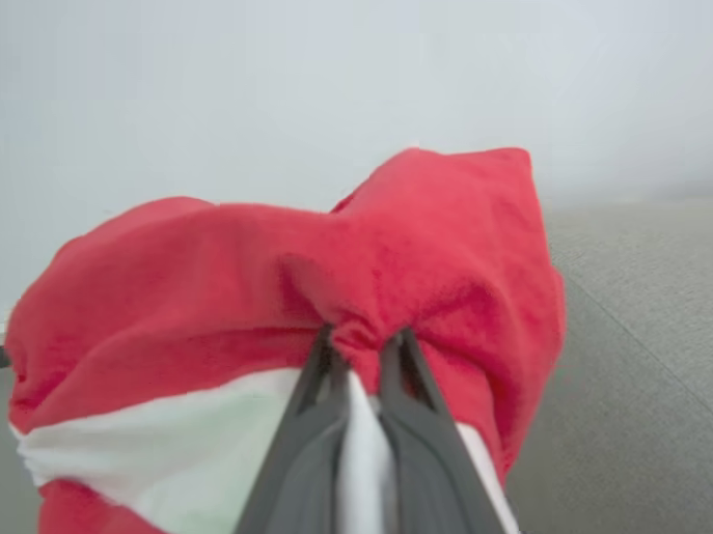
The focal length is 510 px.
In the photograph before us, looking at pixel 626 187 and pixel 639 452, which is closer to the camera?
pixel 639 452

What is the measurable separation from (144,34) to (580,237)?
0.46m

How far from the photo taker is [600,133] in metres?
0.85

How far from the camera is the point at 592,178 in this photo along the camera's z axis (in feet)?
3.04

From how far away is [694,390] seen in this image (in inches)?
15.26

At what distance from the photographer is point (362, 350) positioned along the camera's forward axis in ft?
0.31

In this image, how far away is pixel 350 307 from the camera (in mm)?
95

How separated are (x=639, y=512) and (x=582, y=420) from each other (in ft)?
0.27

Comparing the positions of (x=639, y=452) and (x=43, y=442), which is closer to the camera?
(x=43, y=442)

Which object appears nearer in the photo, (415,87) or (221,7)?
(221,7)

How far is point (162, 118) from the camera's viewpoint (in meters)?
0.53

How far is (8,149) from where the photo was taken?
482mm

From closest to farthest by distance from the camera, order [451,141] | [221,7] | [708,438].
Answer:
1. [708,438]
2. [221,7]
3. [451,141]

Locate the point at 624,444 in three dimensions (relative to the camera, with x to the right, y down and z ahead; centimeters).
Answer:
(21.9, 14.5, 40.4)

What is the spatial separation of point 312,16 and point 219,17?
9.7cm

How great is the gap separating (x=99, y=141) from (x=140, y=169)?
5.1cm

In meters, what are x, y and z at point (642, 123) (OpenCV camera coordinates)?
(0.497, -0.248, 0.886)

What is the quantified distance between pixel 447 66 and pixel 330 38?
0.17 meters

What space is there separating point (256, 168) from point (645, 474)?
50.2cm

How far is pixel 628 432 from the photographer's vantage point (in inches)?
15.85

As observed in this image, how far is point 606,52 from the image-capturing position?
0.74m

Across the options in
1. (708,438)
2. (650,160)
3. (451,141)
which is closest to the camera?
(708,438)

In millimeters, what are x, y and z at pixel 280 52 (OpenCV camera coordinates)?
(-79, -225, 542)
